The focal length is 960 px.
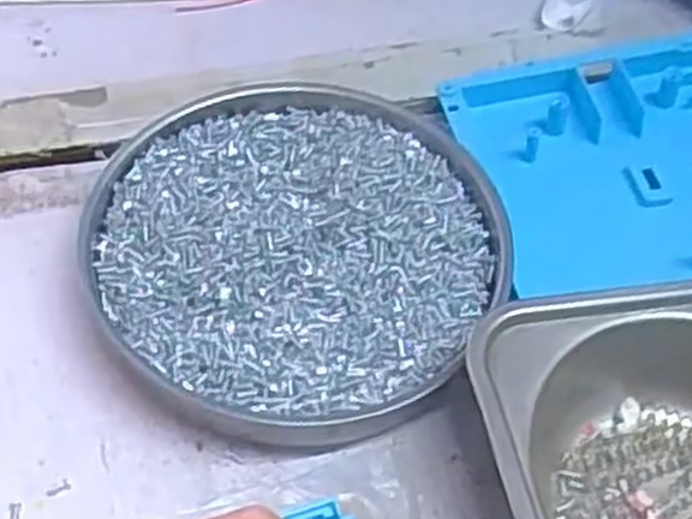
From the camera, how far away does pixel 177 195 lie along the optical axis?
1.076ft

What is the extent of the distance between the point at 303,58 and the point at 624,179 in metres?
0.134

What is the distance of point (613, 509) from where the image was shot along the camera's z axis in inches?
11.08

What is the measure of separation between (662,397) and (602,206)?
0.254ft

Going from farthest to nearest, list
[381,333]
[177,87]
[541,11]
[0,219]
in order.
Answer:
[541,11], [177,87], [0,219], [381,333]

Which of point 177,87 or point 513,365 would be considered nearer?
point 513,365

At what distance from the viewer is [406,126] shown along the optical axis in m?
0.349

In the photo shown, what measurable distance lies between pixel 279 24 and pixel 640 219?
0.168 meters

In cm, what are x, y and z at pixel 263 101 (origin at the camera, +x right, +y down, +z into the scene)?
(-3.0, -5.8, 35.6)

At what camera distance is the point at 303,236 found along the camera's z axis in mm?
330

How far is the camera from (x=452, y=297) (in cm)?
31.0

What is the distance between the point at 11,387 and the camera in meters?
0.297

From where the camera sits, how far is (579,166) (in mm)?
359

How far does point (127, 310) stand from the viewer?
30.3 cm

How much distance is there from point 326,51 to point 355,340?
0.146 metres

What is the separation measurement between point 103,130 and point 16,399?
11.4cm

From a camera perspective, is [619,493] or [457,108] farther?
[457,108]

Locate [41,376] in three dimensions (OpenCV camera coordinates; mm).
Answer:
(-96, 37, 300)

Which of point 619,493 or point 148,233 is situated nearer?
point 619,493

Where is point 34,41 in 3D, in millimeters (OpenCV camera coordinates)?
(-128, -89, 389)

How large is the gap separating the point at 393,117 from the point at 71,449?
16.1 centimetres

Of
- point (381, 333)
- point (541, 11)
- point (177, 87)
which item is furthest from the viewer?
point (541, 11)

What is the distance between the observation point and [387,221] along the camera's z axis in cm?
32.9
